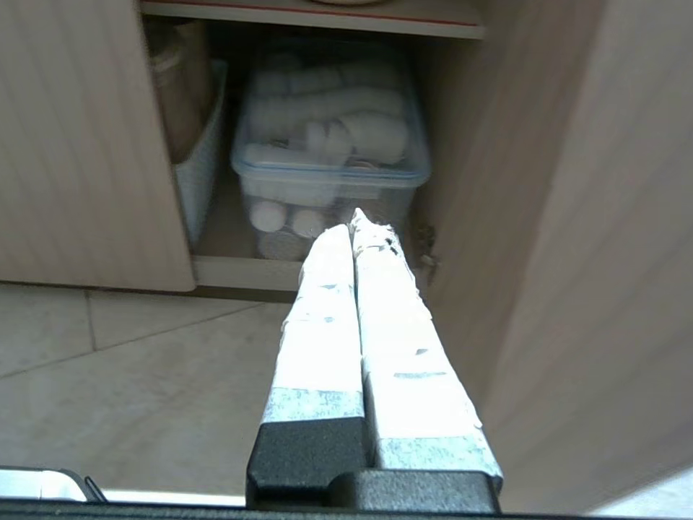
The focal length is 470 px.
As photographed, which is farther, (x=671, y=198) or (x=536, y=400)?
(x=536, y=400)

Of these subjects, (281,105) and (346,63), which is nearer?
(281,105)

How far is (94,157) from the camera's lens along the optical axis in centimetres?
59.9

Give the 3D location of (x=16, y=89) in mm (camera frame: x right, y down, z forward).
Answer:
(-392, -203, 520)

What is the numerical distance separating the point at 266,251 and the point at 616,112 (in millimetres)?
594

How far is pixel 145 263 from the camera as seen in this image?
76.9 cm

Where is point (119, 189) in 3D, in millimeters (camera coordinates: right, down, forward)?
(-326, -101, 642)

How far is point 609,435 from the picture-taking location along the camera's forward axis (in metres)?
0.378

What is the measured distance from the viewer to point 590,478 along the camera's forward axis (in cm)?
40.1

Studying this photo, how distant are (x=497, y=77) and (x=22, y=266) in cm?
80.4

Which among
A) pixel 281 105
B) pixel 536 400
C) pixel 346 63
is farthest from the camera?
pixel 346 63

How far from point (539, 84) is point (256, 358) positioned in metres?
0.602

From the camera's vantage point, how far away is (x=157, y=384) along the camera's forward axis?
2.488ft

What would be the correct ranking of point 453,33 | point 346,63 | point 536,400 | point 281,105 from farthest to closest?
point 346,63 > point 281,105 > point 453,33 > point 536,400

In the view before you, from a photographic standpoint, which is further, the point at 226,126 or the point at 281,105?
the point at 226,126

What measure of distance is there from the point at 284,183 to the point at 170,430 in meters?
0.427

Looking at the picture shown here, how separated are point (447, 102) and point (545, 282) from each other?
376 millimetres

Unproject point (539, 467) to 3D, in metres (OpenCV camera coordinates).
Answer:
(0.192, 0.208, 0.476)

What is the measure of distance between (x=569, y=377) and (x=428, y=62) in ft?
2.042

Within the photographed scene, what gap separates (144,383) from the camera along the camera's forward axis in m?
0.757

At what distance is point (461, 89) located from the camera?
0.674 m

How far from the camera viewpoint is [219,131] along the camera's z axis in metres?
0.845

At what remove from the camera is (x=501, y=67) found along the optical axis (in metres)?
0.545
